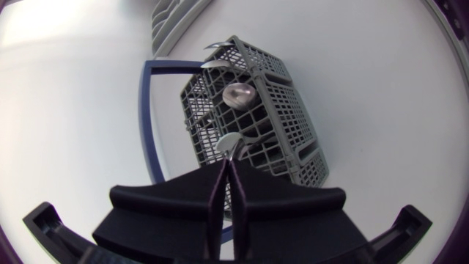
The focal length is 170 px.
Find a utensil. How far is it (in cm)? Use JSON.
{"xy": [239, 92], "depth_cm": 15.8}
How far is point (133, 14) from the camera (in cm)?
82.2
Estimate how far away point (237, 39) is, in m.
0.18
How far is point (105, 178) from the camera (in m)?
0.46
